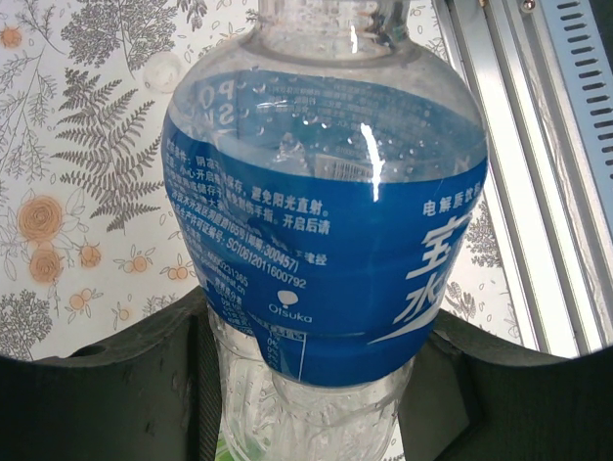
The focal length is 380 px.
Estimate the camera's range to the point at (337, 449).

Along the camera's viewing axis, the point at (337, 449) is 9.3 centimeters out.

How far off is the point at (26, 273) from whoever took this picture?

The camera depth at the point at (26, 273) is 31.9 centimeters.

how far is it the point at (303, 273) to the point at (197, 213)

The point at (197, 213) lies at a distance from the point at (303, 273) of about 2.2 centimeters.

